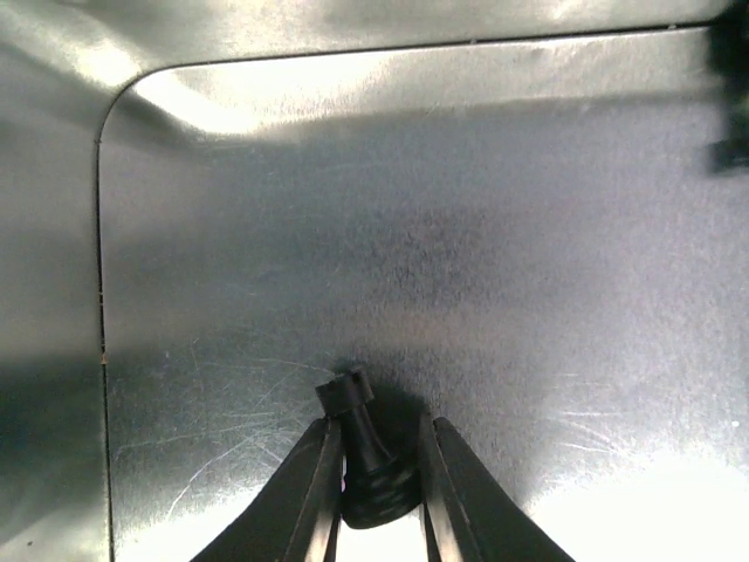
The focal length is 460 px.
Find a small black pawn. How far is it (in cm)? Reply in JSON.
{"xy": [383, 486], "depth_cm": 8.9}
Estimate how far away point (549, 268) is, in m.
0.095
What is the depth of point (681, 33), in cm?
9.0
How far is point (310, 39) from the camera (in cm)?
9.1
